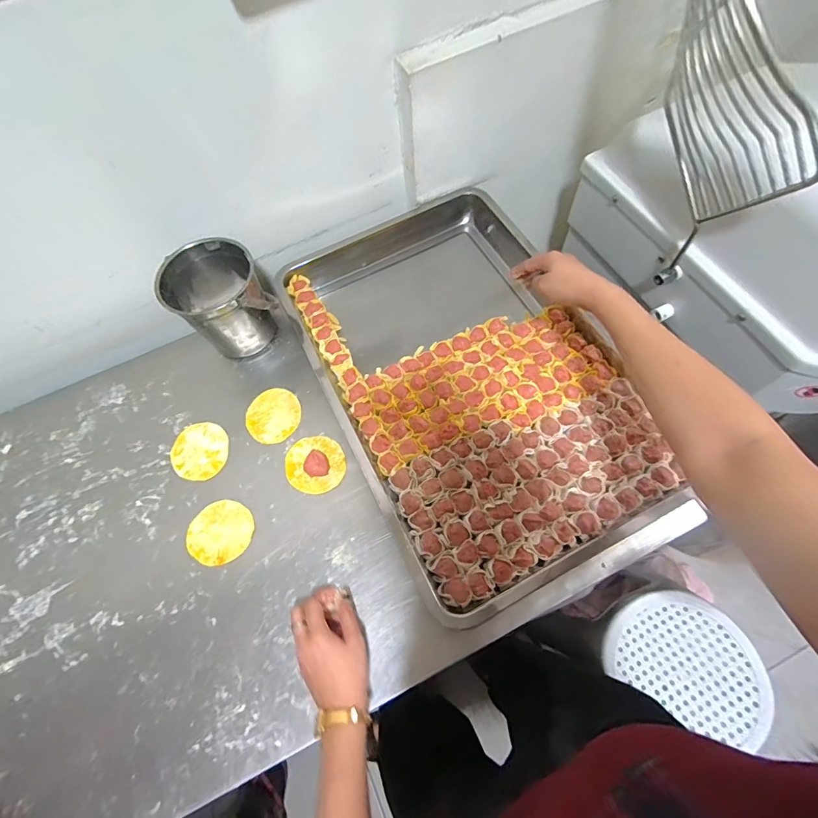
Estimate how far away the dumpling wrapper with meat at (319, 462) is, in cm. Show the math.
Opposite edges: (284, 465), (347, 465)
Physical size ≈ 8.7 cm
Apparent size = 347 - 284 = 63 px
Focal length ≈ 420 px
Depth = focal length * physical size / apparent size = 420 * 8.7 / 63 = 58.0 cm
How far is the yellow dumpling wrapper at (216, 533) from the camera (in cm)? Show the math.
Opposite edges: (186, 533), (254, 533)
Physical size ≈ 9.1 cm
Apparent size = 254 - 186 = 68 px
Depth = focal length * physical size / apparent size = 420 * 9.1 / 68 = 56.2 cm
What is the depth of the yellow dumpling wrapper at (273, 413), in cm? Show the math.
Opposite edges: (273, 388), (273, 445)
Physical size ≈ 8.5 cm
Apparent size = 445 - 388 = 57 px
Depth = focal length * physical size / apparent size = 420 * 8.5 / 57 = 62.6 cm
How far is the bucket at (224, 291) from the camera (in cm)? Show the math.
Opposite edges: (166, 257), (272, 343)
Physical size ≈ 20.8 cm
Apparent size = sqrt((272 - 166)^2 + (343 - 257)^2) = 136 px
Depth = focal length * physical size / apparent size = 420 * 20.8 / 136 = 64.2 cm
